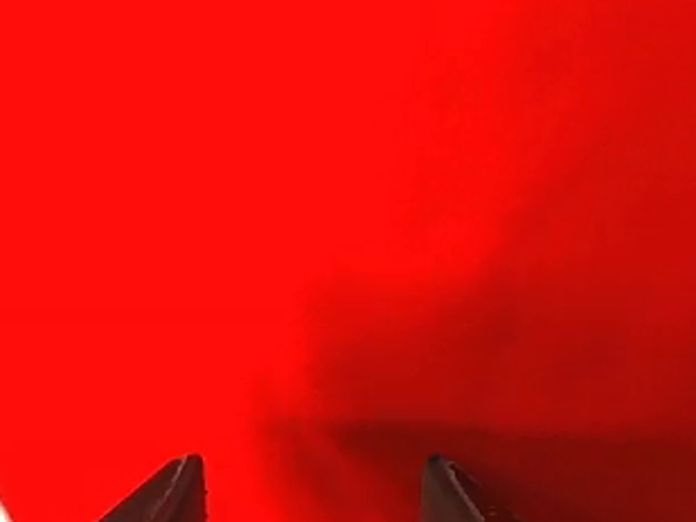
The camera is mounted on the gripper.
Question: What distance is the surface at x=334, y=379 from the camera at (mm)? No need to be exact.
Answer: 153 mm

Question: In this picture, how far from the camera is the surface at x=318, y=347 (mm)? No need to be exact.
Answer: 154 mm

Question: Which of the surface at x=426, y=97 and the surface at x=199, y=379 is at the greater distance from the camera?
Answer: The surface at x=199, y=379

Question: what is distance between the surface at x=145, y=64 and the surface at x=84, y=66
Measure in mm. No need to be exact.
Answer: 17 mm

Question: I'd like the distance from the camera to the surface at x=145, y=64. Measure in mm. No need to be exact.
Answer: 161 mm

Question: What's the depth to the surface at x=458, y=142 (mm)? No need to be exact.
Answer: 129 mm

Question: If I'm looking through this camera, how far away is the surface at x=84, y=66 (mm)? No need to be exact.
Answer: 170 mm

